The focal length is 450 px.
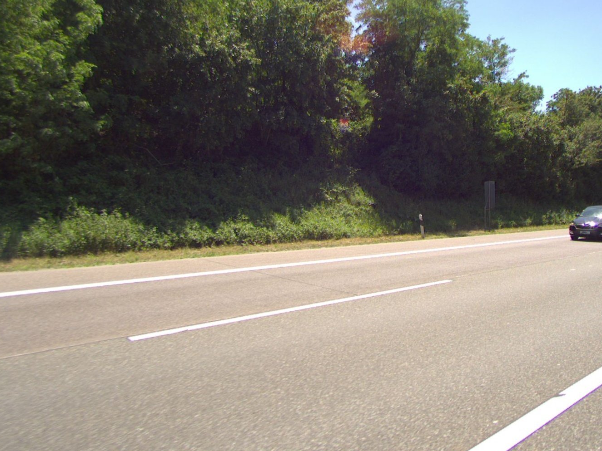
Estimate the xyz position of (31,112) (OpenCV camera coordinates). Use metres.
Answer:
(-8.32, -3.40, 14.44)

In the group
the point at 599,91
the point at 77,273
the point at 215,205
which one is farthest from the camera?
the point at 599,91

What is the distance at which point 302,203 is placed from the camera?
2062 centimetres

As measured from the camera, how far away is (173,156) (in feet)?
64.3

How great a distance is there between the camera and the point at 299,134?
85.7ft

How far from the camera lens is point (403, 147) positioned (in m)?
26.1

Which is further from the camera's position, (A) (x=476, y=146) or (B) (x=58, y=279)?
(A) (x=476, y=146)

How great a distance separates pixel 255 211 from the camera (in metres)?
18.3

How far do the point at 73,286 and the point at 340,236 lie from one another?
1172 cm

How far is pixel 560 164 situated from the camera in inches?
1405

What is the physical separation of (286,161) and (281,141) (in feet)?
7.39

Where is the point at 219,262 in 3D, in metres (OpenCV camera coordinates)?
(-1.97, 0.87, 11.20)

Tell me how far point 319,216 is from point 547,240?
9.15 metres

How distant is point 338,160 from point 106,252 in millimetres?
16194

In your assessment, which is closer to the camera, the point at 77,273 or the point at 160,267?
the point at 77,273

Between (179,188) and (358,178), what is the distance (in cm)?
1096

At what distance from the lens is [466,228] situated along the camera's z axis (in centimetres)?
2471

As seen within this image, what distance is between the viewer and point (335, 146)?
27238 mm

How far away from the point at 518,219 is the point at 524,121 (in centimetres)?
899

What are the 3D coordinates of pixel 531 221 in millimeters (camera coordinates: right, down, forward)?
(15355, -242, 29030)

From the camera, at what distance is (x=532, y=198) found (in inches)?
1360

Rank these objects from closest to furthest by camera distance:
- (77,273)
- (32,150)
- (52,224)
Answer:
(77,273) → (52,224) → (32,150)
